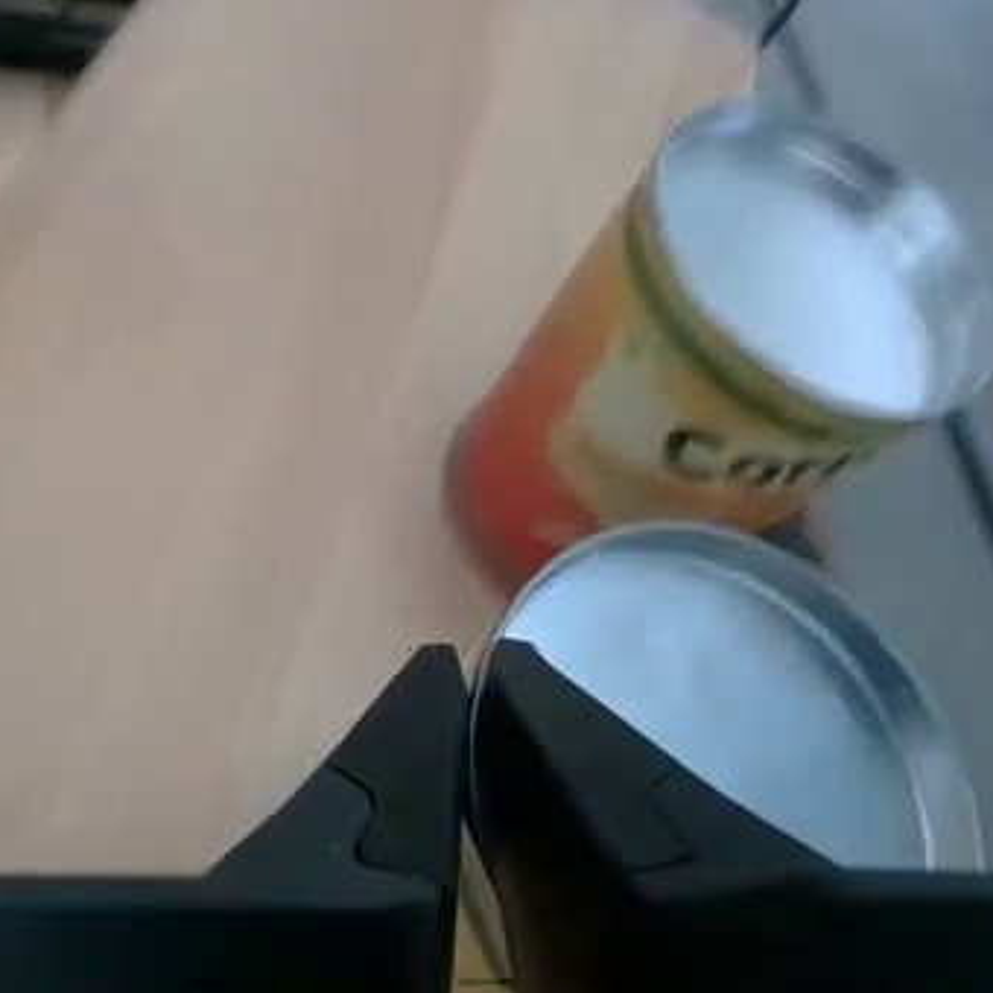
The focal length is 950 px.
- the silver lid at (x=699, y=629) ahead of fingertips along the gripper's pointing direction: 0.9 centimetres
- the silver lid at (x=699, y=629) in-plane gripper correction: 2.9 centimetres to the right, 0.3 centimetres up
